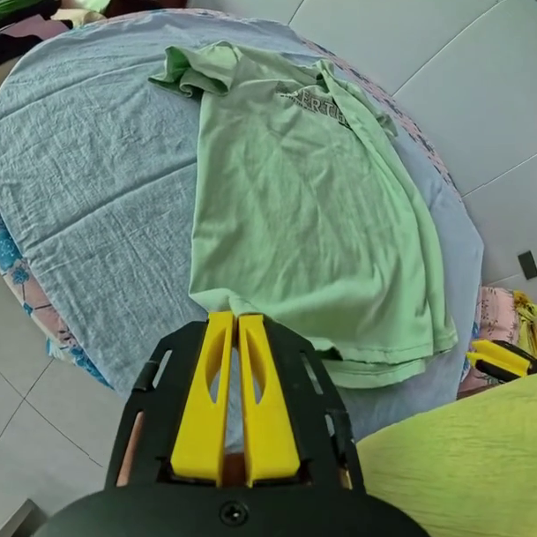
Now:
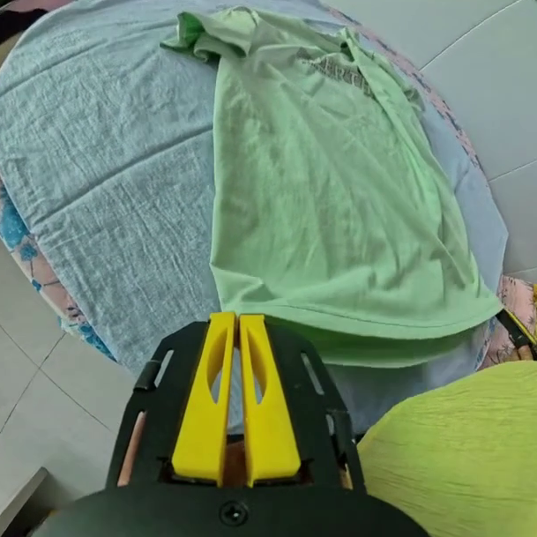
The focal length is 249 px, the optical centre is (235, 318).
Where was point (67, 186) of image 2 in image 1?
[60, 213]
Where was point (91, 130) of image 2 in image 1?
[83, 159]
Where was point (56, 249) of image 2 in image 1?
[49, 272]
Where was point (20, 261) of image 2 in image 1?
[12, 284]
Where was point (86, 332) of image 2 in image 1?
[77, 355]
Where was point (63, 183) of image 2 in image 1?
[56, 210]
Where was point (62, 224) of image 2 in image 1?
[54, 249]
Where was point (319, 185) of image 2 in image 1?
[298, 212]
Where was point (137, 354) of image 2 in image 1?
[128, 376]
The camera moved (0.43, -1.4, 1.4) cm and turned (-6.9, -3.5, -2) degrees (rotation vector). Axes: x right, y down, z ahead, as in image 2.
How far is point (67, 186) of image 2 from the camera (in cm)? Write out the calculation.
Match in image 1: (60, 213)
Lens distortion: too large to triangulate
Depth ≈ 31.6 cm
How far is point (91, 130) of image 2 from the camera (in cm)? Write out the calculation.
Match in image 1: (83, 159)
Lens distortion: too large to triangulate
Depth ≈ 32.8 cm
